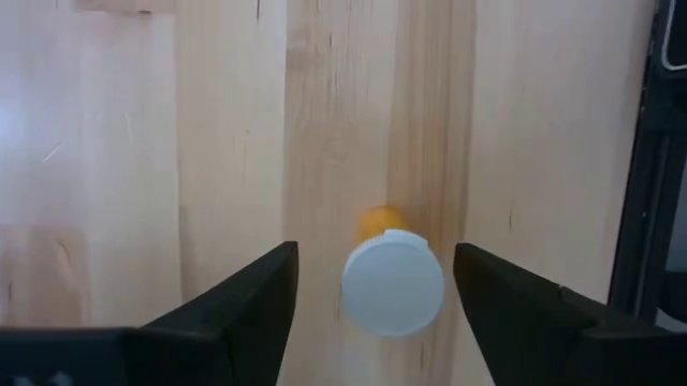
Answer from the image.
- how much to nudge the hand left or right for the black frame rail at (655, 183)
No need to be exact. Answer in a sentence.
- The side-to-side move that centers the gripper on the black frame rail at (655, 183) is 12cm right.
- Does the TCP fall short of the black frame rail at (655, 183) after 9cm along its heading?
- No.
